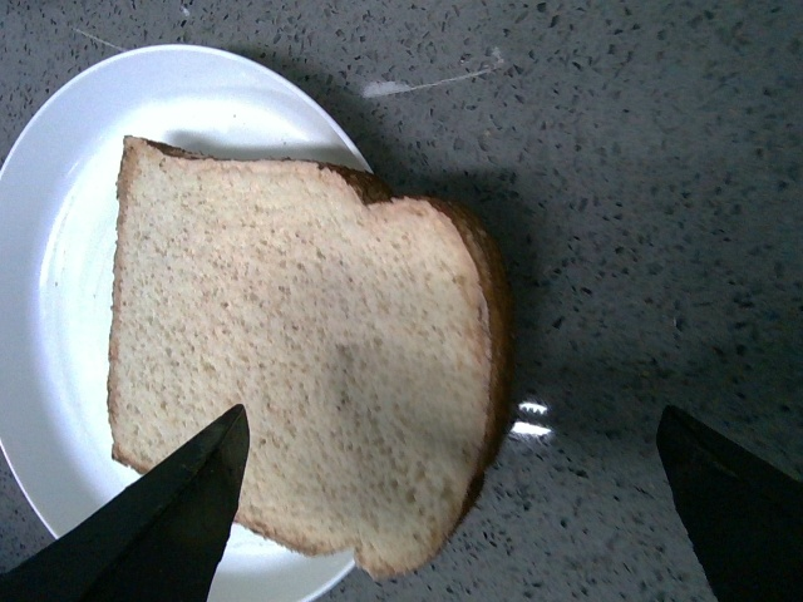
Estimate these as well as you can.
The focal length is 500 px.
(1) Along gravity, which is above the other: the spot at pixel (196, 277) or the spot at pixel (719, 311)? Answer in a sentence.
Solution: The one that's higher is the spot at pixel (196, 277).
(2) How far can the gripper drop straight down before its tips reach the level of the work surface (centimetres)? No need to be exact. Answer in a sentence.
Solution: To bring its tips level with the work surface, the hand must descend 4 cm.
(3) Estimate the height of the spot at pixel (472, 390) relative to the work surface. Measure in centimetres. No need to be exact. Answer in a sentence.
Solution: Measured up from the work surface, the spot at pixel (472, 390) is at 4 cm.
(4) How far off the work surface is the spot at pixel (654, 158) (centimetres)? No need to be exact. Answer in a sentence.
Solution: The spot at pixel (654, 158) is 0 cm above the work surface.
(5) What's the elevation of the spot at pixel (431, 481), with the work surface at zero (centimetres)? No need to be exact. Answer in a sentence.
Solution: The spot at pixel (431, 481) is 3 cm above the work surface.
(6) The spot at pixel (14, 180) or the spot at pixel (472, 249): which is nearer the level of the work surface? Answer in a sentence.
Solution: Of the spot at pixel (14, 180) and the spot at pixel (472, 249), the spot at pixel (14, 180) is lower.
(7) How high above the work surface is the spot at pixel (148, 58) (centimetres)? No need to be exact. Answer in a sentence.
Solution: The spot at pixel (148, 58) is 2 cm above the work surface.
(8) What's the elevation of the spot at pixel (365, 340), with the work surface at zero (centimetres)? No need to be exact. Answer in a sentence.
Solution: Relative to the work surface, the height of the spot at pixel (365, 340) is 3 cm.
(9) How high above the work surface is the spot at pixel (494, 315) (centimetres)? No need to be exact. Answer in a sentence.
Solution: The spot at pixel (494, 315) is 4 cm above the work surface.
